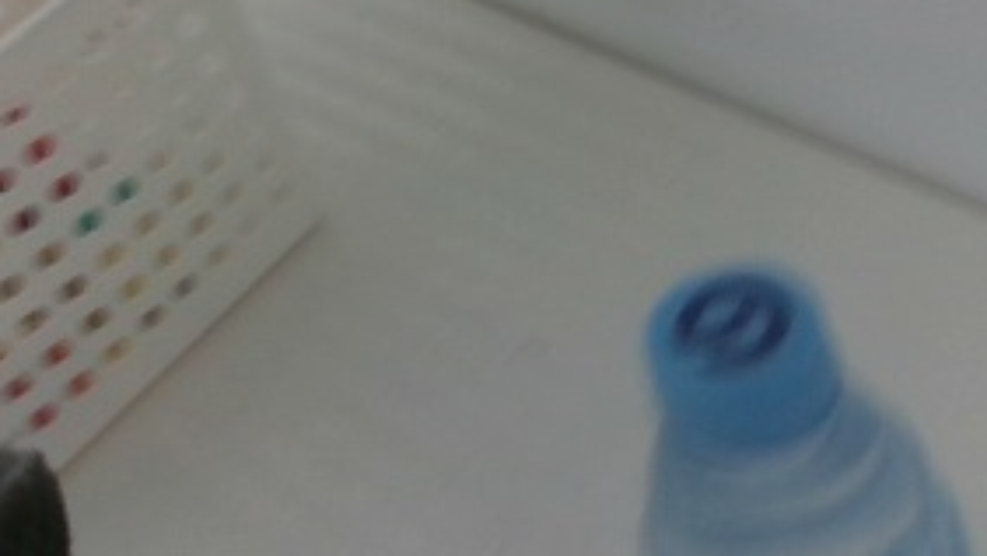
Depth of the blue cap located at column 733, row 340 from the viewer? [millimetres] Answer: 281 millimetres
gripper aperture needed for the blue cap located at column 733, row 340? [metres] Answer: 0.03 metres
